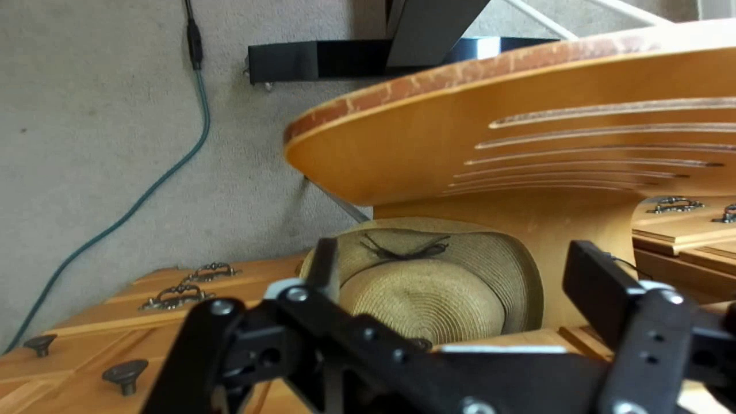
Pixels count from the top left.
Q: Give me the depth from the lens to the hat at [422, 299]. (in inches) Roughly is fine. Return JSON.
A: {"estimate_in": 19}
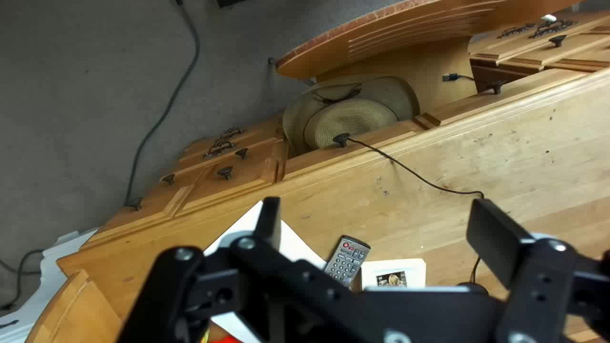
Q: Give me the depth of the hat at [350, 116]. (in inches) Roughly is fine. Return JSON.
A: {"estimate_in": 29}
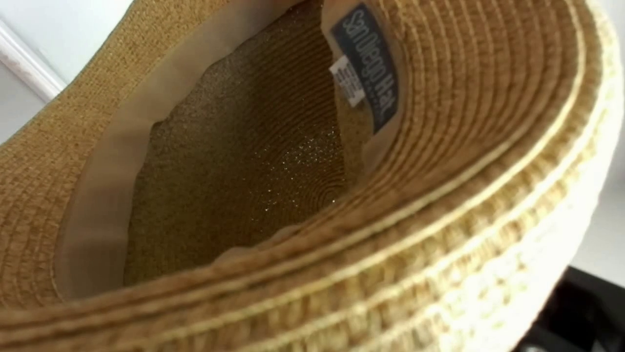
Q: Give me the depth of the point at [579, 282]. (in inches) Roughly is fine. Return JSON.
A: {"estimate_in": 4}
